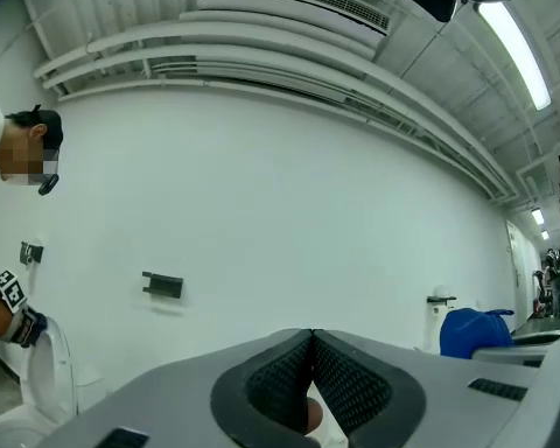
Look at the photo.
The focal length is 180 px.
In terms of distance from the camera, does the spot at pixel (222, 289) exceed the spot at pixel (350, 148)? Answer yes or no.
No.
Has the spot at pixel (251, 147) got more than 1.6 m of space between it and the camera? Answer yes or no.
No.
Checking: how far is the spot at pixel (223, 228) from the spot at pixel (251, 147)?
0.61 m.
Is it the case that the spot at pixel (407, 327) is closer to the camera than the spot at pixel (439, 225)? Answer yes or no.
Yes.
